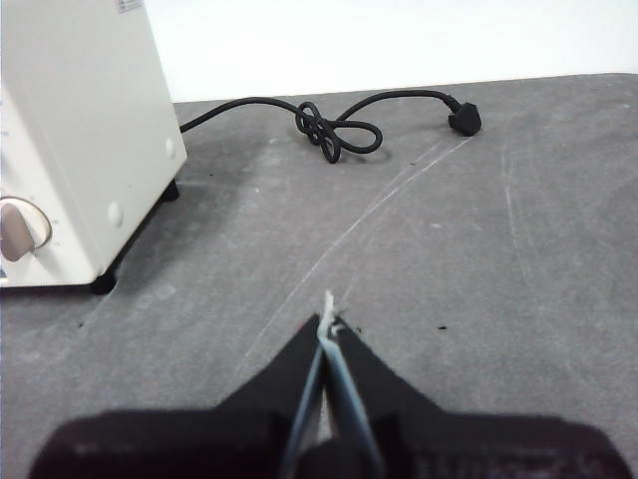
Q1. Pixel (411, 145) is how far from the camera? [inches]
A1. approximately 21 inches

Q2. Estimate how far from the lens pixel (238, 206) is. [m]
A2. approximately 0.44 metres

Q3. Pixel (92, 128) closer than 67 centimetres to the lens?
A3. yes

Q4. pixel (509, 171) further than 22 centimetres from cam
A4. yes

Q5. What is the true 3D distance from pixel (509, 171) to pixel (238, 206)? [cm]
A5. approximately 27 centimetres

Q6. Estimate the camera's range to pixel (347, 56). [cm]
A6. approximately 68 centimetres

